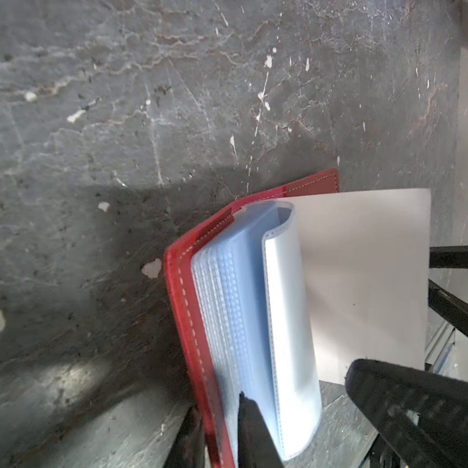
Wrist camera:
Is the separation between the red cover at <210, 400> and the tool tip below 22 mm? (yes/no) Yes
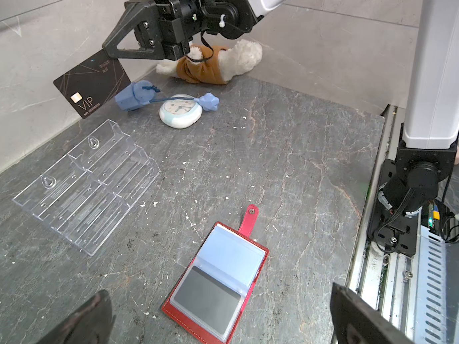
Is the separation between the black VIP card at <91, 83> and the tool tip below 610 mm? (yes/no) Yes
